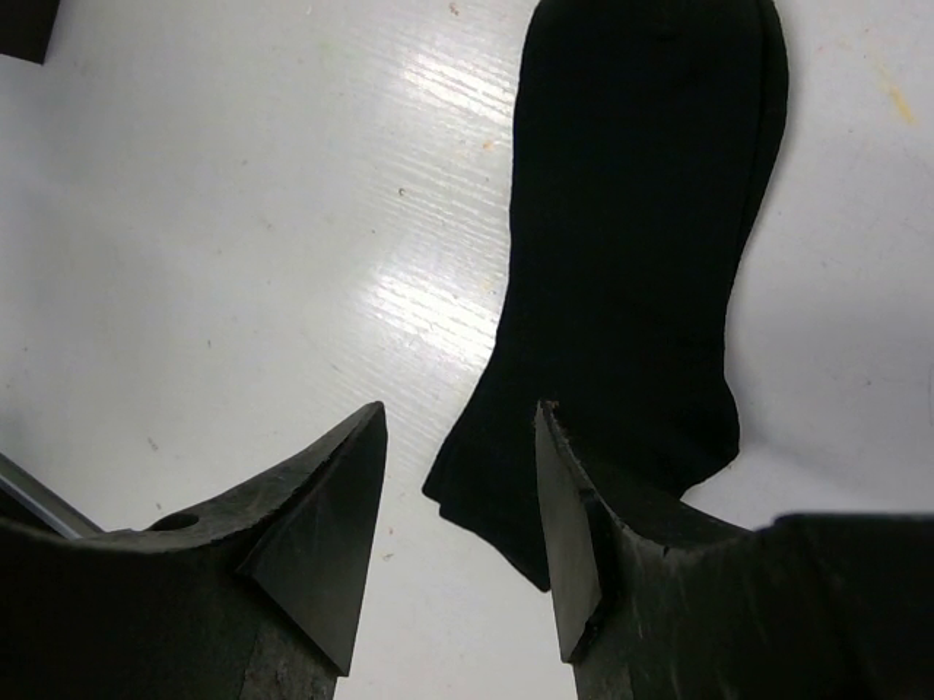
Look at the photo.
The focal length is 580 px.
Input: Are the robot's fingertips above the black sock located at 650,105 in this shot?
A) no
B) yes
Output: A
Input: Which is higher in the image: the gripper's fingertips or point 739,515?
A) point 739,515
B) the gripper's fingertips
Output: B
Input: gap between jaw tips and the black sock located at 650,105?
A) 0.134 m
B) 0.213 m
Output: A
